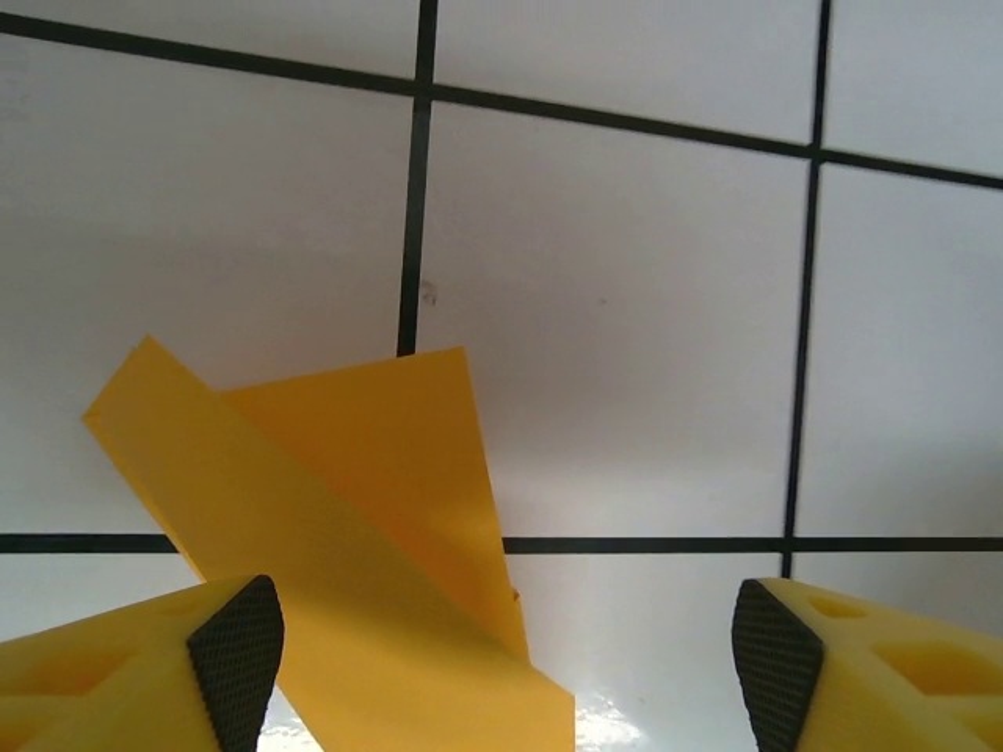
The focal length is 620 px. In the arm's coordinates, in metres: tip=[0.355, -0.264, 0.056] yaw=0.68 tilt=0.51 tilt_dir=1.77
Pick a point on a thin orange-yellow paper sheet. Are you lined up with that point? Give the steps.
Thin orange-yellow paper sheet: pixel (405, 654)
Where the gripper would land: (460, 540)
Gap right in the picture ≈ -0.013 m
Gap up in the picture ≈ -0.018 m
Picture right, in the arm's axes = (cos(yaw), sin(yaw)) = (cos(0.68), sin(0.68)) = (0.778, 0.629)
Picture up, in the arm's axes = (-sin(yaw), cos(yaw)) = (-0.629, 0.778)
Move = gap right · picture right + gap up · picture up = -0.013 · (0.778, 0.629) + (-0.018) · (-0.629, 0.778) = (0.001, -0.022) m
Target = tip + move = (0.355, -0.264) + (0.001, -0.022) = (0.356, -0.286) m
Distance to move = √(0.001² + (-0.022)²) = 0.022 m
Lined up (within 0.02 m)? 0.022 ≥ 0.02, so no
